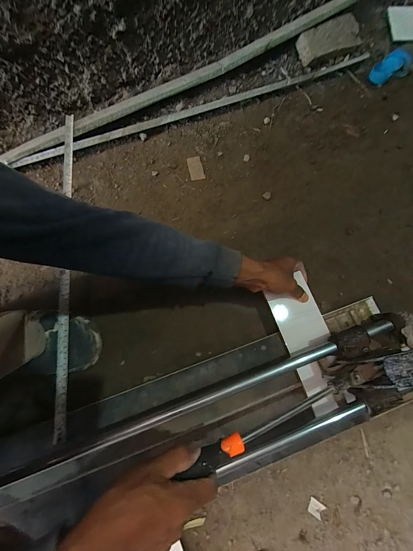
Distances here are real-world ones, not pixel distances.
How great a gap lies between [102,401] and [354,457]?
0.482 metres

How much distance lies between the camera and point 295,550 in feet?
1.385

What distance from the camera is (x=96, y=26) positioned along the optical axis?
0.508m

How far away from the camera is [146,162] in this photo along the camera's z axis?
63.9cm

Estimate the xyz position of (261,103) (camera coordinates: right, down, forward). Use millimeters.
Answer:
(155, -484, 691)

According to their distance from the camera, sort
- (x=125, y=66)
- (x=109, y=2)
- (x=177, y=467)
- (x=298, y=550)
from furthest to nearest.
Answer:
(x=125, y=66) → (x=109, y=2) → (x=298, y=550) → (x=177, y=467)

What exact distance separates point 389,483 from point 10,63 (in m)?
1.099

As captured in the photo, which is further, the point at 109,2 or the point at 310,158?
the point at 310,158

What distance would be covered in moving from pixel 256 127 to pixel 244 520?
877 millimetres

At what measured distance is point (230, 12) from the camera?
0.594 metres

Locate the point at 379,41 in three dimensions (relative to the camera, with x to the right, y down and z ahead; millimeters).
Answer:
(538, -731, 764)

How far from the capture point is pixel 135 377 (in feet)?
1.609

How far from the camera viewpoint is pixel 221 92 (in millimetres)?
708

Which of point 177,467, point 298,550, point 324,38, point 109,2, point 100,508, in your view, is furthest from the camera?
point 324,38

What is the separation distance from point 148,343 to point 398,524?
0.555 m

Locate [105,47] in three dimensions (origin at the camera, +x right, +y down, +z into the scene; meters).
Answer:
(-0.226, -0.510, 0.549)

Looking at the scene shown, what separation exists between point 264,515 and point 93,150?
0.868 m

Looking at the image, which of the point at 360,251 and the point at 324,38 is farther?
the point at 324,38

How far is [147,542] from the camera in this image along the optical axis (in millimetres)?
227

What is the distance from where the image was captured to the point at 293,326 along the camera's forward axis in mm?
479

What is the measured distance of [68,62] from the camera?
54.2 centimetres

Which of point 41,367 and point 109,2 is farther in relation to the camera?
point 109,2

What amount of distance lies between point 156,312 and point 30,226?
33.3 cm
